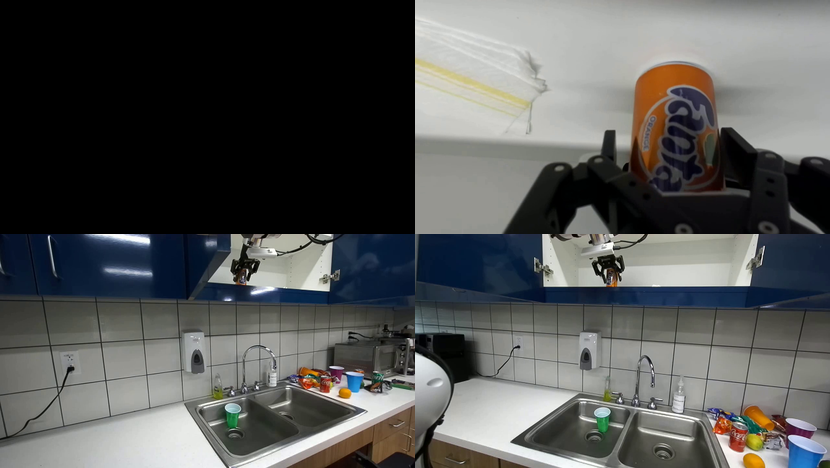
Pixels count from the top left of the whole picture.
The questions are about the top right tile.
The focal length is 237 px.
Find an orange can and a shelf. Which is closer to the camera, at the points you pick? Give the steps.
Orange can: at (674, 123), depth ≈ 13.5 cm
Shelf: at (583, 107), depth ≈ 22.3 cm
Depths: 13.5 < 22.3
Closer to the camera: orange can
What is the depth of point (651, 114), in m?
0.144
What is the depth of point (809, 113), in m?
0.202
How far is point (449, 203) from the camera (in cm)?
37.8
